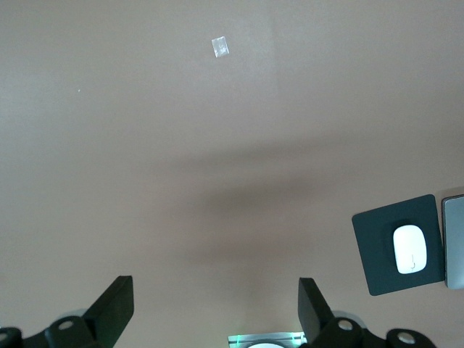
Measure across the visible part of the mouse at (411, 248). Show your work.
Physical size ~ 6.1 cm
Endpoints: (394, 250), (426, 247)
Apparent size = sqrt((426 - 394)**2 + (250 - 247)**2) = 32 px
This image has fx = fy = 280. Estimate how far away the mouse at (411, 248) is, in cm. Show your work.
Distance = focal length * physical size / apparent size = 280 * 6.1 / 32 = 53.4 cm
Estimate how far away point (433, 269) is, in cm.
59.1
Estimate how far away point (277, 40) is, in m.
0.483
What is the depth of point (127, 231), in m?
0.613
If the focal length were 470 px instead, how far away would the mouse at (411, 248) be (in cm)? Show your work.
Distance = focal length * physical size / apparent size = 470 * 6.1 / 32 = 89.6 cm
